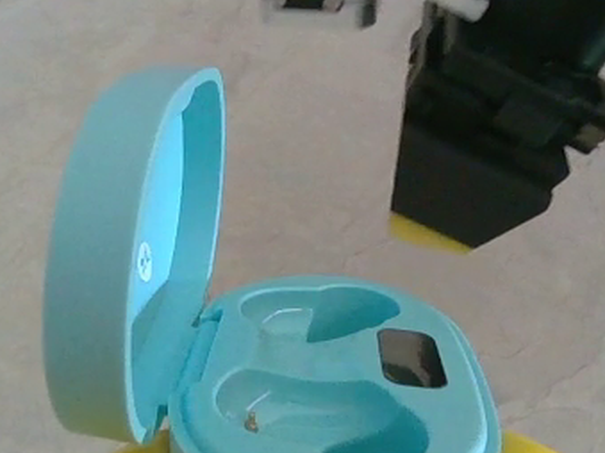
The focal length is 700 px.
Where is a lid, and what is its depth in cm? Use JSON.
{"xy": [140, 193], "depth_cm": 7.0}
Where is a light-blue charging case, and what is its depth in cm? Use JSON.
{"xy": [327, 403], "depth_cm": 8.4}
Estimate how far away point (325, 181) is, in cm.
41.1
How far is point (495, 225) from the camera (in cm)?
25.4
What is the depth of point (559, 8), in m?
0.220
